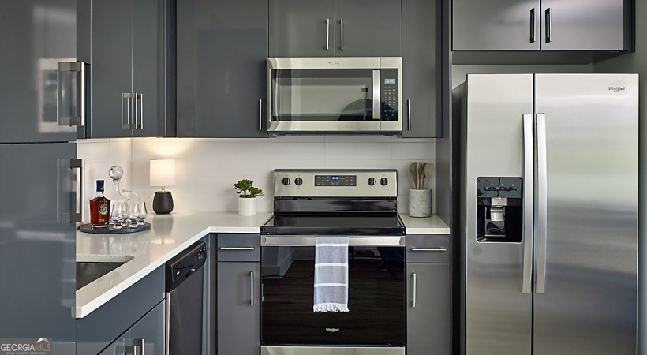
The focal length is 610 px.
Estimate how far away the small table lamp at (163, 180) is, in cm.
359.2
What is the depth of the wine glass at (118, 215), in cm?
290.0
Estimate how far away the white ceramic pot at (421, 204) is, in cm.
347.9
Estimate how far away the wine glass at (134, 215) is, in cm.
302.7
